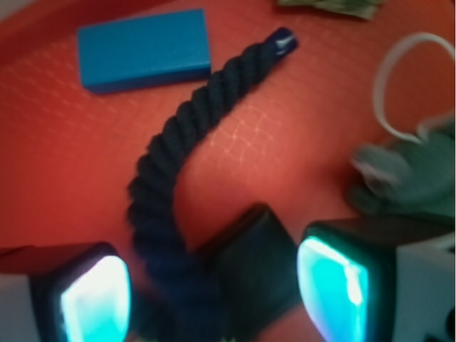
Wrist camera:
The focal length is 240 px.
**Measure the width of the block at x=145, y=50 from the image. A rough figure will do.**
I'd estimate 3 centimeters.

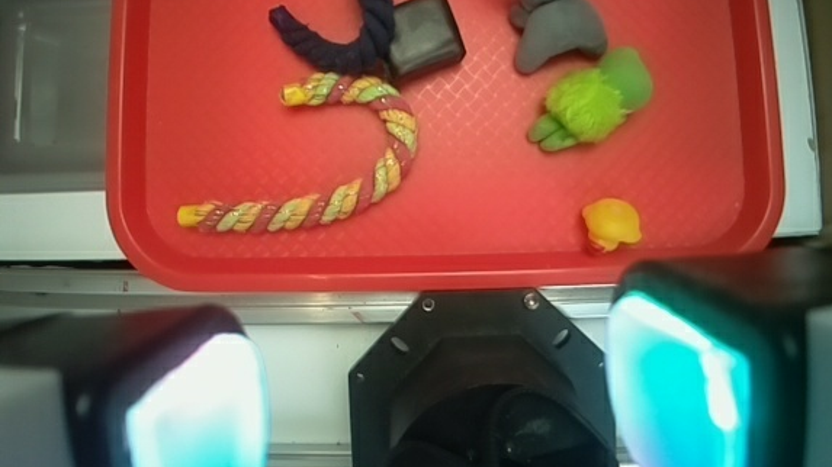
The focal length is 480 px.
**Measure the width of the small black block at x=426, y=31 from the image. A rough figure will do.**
I'd estimate 4 centimeters.

